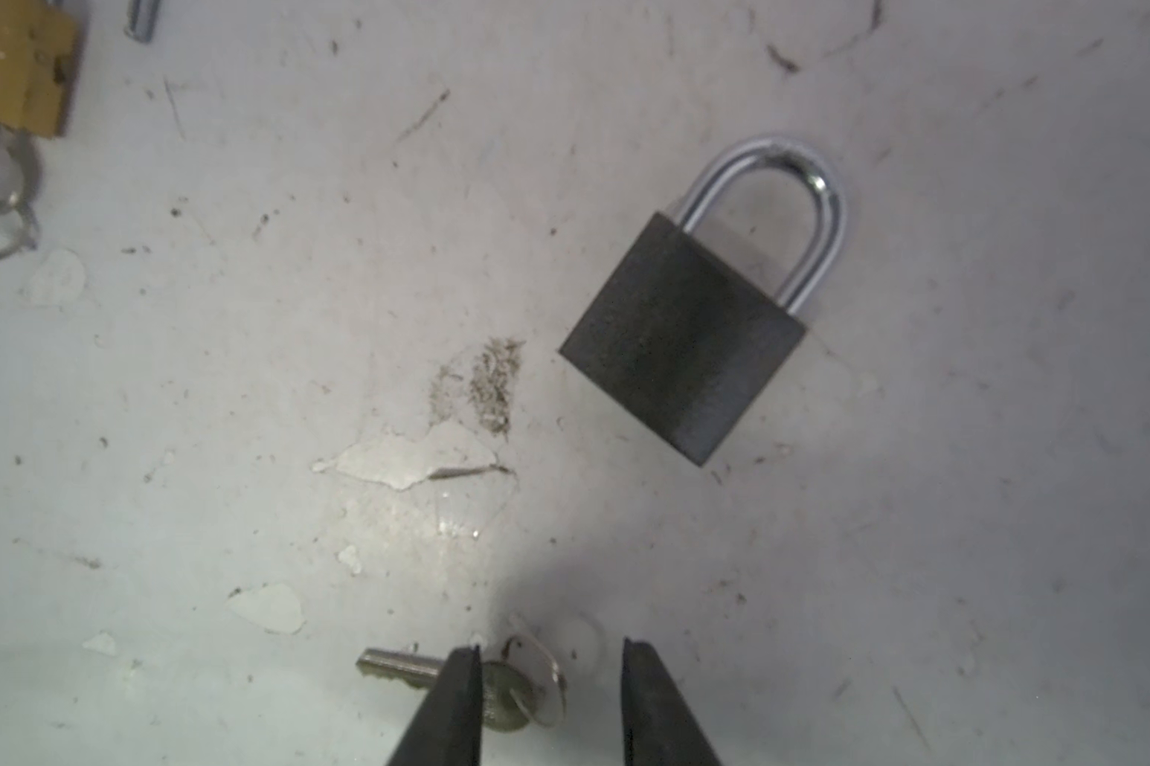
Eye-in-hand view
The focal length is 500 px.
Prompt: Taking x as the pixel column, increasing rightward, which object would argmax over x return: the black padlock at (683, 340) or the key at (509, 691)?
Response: The black padlock

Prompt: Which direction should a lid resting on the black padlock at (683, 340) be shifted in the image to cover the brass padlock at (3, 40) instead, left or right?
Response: Left

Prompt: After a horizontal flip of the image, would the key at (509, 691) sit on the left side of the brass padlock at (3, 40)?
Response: Yes

